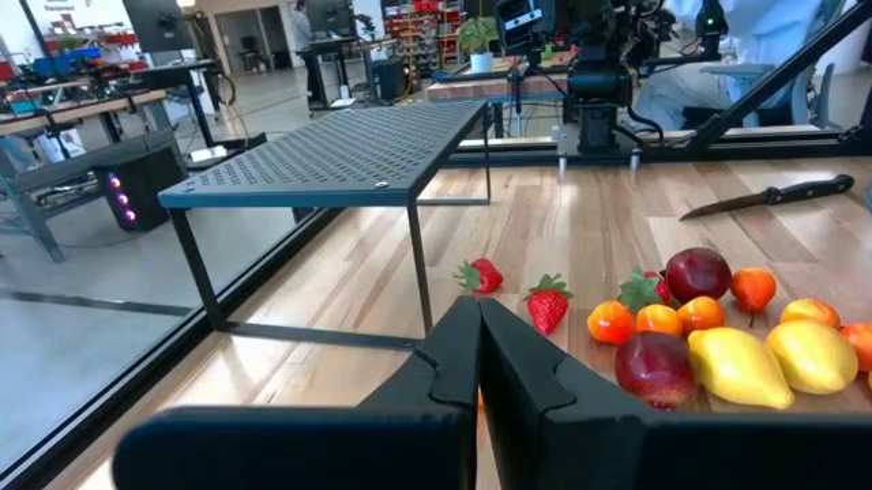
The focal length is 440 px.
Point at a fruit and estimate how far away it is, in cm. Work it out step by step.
Position in the image: (737, 368)
Edge pixels: (736, 401), (746, 332)
Span in the image = sqrt((746 - 736)^2 + (401 - 332)^2) = 70 px
Actual span: about 4.5 cm
Distance from the camera = focal length * actual span / span in the image = 440 * 4.5 / 70 = 28.3 cm
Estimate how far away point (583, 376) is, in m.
0.07
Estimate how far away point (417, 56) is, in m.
4.14
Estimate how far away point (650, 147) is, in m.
0.72
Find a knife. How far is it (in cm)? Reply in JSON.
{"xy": [804, 191], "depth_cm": 54.3}
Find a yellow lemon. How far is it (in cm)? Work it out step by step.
Position in the image: (812, 349)
Edge pixels: (783, 372), (844, 338)
Span in the image = sqrt((844 - 783)^2 + (372 - 338)^2) = 70 px
Actual span: about 4.4 cm
Distance from the camera = focal length * actual span / span in the image = 440 * 4.4 / 70 = 27.7 cm
